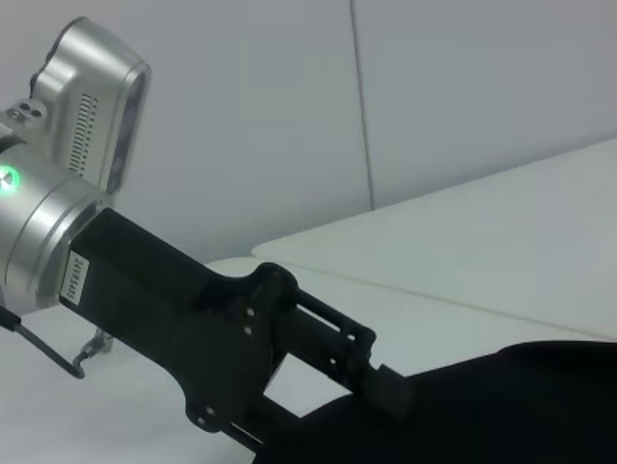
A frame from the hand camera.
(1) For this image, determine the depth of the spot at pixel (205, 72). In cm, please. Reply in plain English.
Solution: In camera coordinates, the spot at pixel (205, 72) has a depth of 87.5 cm.
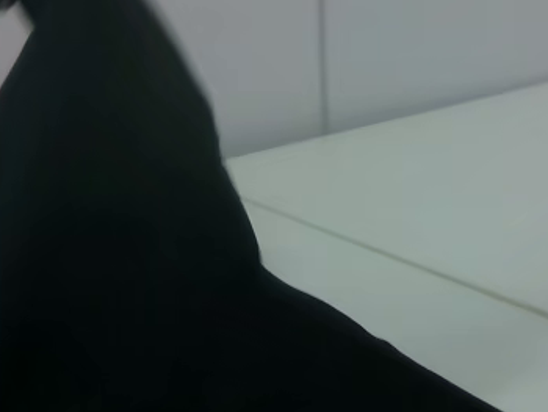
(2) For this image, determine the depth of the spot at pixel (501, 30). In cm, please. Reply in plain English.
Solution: In camera coordinates, the spot at pixel (501, 30) has a depth of 102.5 cm.
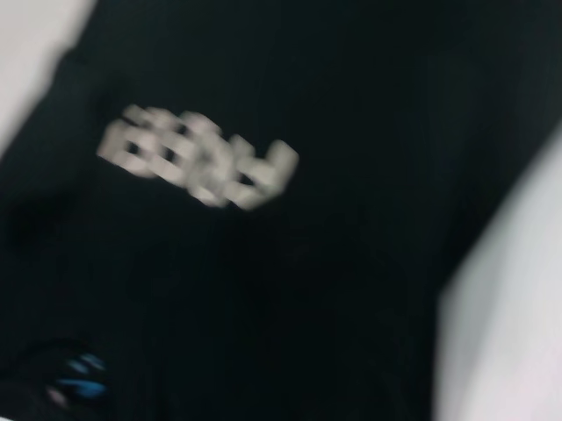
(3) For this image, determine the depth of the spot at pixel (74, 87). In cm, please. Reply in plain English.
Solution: In camera coordinates, the spot at pixel (74, 87) has a depth of 46.4 cm.
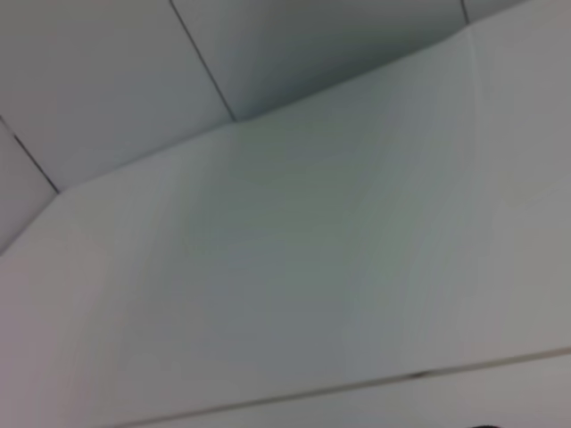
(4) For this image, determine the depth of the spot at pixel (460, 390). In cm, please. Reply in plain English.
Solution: In camera coordinates, the spot at pixel (460, 390) has a depth of 29.7 cm.
